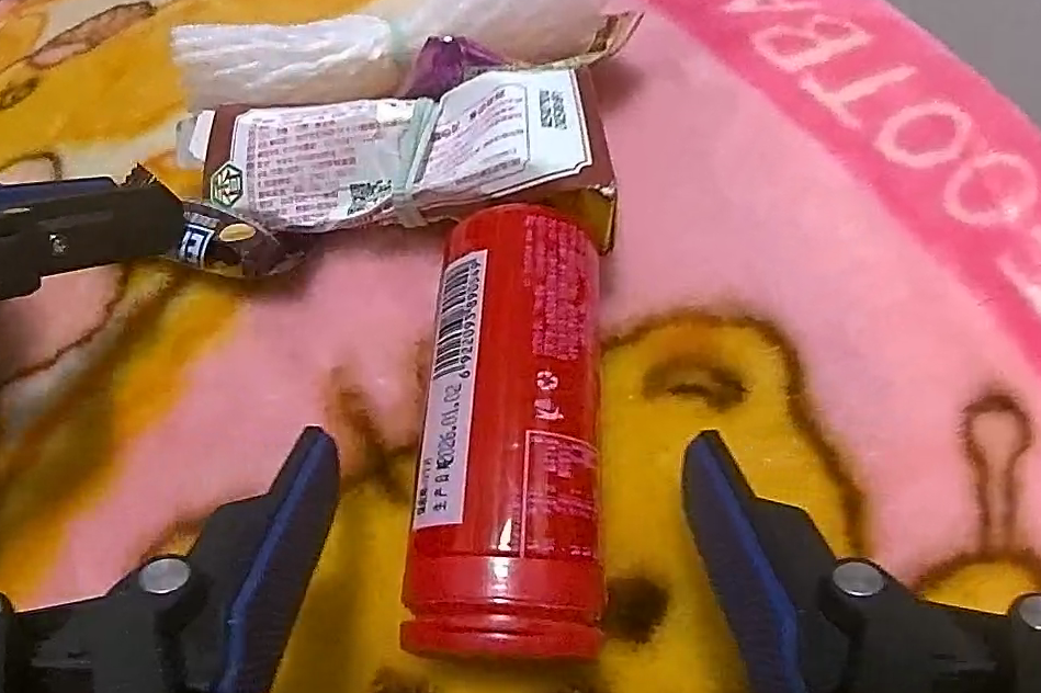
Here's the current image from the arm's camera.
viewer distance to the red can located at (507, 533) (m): 0.101
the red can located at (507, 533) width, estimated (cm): 3.1
